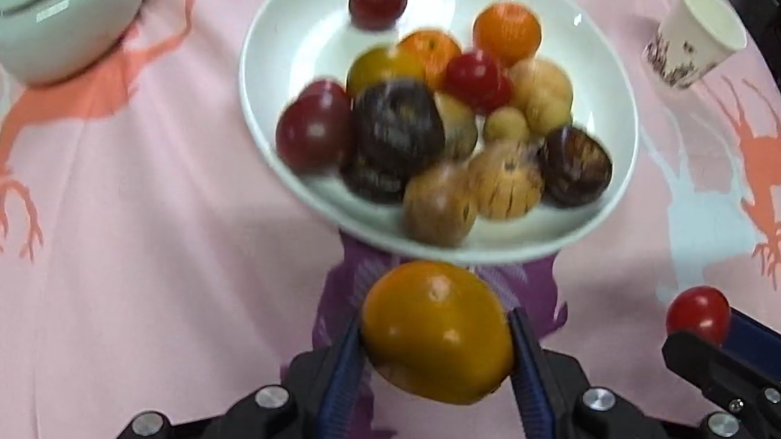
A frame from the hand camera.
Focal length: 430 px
Ignoring how they appear in the image, which is smaller: the white plate seen at x=303, y=37 or the yellow fruit seen at x=435, y=333?
[A] the yellow fruit [B] the white plate
Answer: [A] the yellow fruit
Look at the paper cup seen at x=703, y=31: is the yellow fruit seen at x=435, y=333 to its left or its right in the photo?
[A] left [B] right
Answer: [A] left
Image question: is the red tomato seen at x=699, y=311 up or down from the paper cup seen at x=703, y=31?
[A] up [B] down
Answer: [B] down
Considering only the image's vertical axis, to reach the white plate seen at x=303, y=37, which way does the yellow fruit seen at x=435, y=333 need to move?
[A] up [B] down
Answer: [A] up
In this wrist-camera image, is the white plate seen at x=303, y=37 closer to the camera than the red tomato seen at x=699, y=311 or farther from it?
[A] farther [B] closer
Answer: [A] farther
Relative to the white plate seen at x=303, y=37, is the paper cup seen at x=703, y=31 on the left or the right in the image?
[A] left [B] right
Answer: [B] right
Moving the red tomato seen at x=699, y=311 horizontally to reach the yellow fruit seen at x=435, y=333: right or left?
[A] left [B] right
Answer: [A] left
relative to the camera, is the white plate seen at x=303, y=37 farther or closer than the yellow fruit seen at x=435, y=333?
[A] closer [B] farther
Answer: [B] farther
